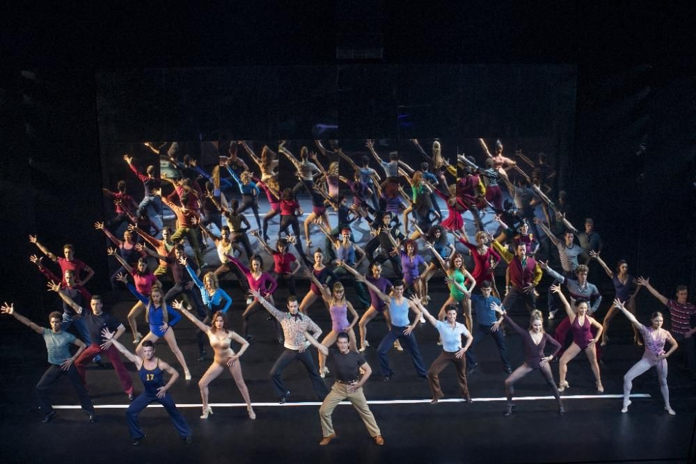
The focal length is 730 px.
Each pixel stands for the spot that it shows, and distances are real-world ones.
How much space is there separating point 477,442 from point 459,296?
272 cm

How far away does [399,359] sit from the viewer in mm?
10891

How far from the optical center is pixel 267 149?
1291 cm

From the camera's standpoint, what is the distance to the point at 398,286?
32.6 feet

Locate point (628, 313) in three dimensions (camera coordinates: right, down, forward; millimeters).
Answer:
(3622, 1053, 9477)

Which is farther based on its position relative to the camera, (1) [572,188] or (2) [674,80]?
(1) [572,188]

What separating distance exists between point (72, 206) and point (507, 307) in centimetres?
728

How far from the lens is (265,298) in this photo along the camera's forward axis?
10570 mm

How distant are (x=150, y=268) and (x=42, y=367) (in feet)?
8.23

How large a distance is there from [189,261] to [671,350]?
780cm

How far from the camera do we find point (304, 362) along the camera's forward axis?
31.0 feet

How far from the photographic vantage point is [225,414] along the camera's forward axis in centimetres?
938

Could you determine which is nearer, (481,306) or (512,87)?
(481,306)

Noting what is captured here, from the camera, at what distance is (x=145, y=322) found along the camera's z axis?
12266 mm

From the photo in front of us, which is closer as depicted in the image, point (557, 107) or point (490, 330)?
point (490, 330)

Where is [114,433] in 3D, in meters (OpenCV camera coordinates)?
(-2.87, 2.48, 9.01)

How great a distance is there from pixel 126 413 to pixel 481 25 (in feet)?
26.2

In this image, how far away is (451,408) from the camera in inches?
374

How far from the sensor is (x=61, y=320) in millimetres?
9984

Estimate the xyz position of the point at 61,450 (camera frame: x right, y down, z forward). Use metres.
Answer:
(-3.39, 2.59, 8.67)

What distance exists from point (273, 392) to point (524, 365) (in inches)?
132
